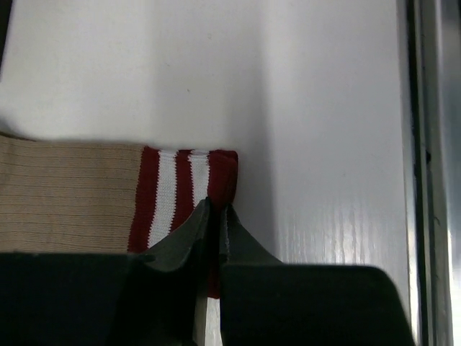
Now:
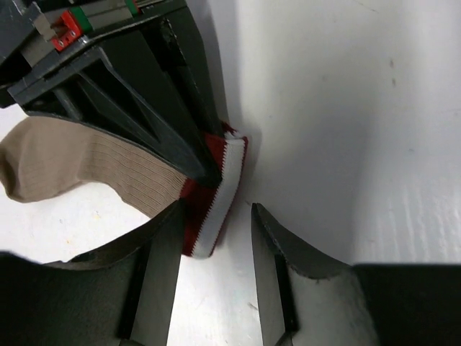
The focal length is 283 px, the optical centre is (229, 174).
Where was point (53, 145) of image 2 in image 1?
out of view
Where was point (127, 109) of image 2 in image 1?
out of view
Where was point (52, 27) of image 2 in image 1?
out of view
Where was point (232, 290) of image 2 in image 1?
out of view
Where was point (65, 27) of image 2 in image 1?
out of view
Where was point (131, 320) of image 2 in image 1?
on the gripper
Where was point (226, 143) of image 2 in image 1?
moved
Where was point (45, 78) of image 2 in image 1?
out of view
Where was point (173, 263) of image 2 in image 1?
on the gripper
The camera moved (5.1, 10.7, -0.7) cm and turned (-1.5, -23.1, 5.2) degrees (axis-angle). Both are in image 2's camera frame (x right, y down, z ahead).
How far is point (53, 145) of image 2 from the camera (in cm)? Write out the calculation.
Match in image 1: out of view, so can't triangulate
Depth ≈ 26.2 cm
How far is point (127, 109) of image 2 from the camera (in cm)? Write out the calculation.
Match in image 1: out of view, so can't triangulate
Depth ≈ 13.0 cm
